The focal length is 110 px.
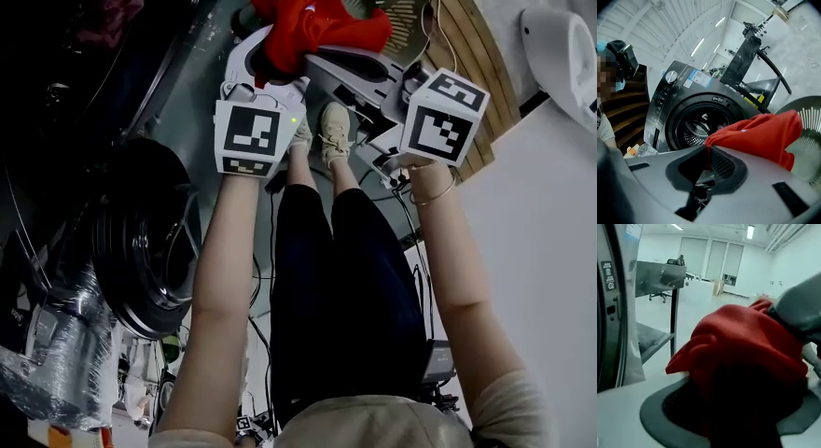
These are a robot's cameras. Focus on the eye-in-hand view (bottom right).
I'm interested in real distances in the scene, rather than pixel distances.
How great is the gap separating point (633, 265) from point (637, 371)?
0.30 metres

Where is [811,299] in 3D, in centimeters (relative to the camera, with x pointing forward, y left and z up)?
(3.9, -4.8, 1.6)

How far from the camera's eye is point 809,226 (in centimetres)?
120.9

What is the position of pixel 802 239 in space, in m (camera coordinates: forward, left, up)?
(1.568, -2.188, 2.292)

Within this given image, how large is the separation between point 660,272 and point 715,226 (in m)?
4.55

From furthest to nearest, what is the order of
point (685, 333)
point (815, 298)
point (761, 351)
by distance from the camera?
point (685, 333) → point (761, 351) → point (815, 298)

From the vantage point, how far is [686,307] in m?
2.62

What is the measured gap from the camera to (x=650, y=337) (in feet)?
2.73

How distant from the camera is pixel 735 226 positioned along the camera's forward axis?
2807 millimetres

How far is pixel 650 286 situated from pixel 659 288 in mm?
67

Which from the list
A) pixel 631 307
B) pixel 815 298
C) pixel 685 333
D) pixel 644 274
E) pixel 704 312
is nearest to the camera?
pixel 815 298

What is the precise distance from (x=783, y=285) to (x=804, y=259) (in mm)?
1065

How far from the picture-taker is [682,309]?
249.9 cm

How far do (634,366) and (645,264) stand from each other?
1.265ft

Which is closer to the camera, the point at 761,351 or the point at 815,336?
the point at 815,336

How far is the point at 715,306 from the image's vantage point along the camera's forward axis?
2.97m

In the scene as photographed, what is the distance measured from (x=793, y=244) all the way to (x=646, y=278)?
12.397 feet

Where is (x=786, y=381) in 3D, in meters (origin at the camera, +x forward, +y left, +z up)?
(0.069, -0.053, -0.034)

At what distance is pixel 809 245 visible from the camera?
4.352 ft

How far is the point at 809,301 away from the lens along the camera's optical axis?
4.0 centimetres

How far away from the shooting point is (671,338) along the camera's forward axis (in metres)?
0.93

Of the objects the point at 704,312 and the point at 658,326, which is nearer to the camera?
the point at 658,326

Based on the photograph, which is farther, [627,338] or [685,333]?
[685,333]
